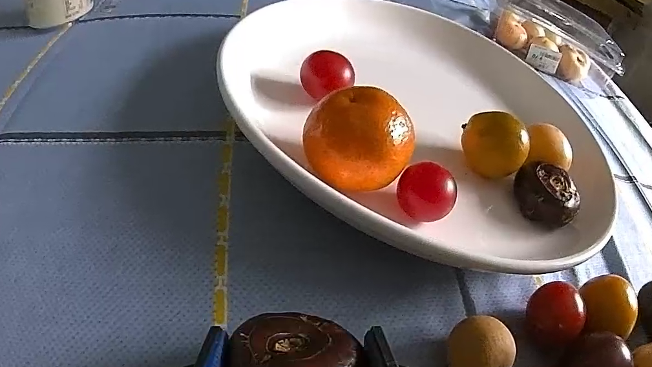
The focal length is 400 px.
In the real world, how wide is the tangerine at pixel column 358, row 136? Approximately 47 mm
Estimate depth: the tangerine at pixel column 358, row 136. Approximately 151 mm
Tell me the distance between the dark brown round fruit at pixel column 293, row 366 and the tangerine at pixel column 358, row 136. Approximately 93 mm
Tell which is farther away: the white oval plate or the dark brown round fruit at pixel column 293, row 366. The white oval plate
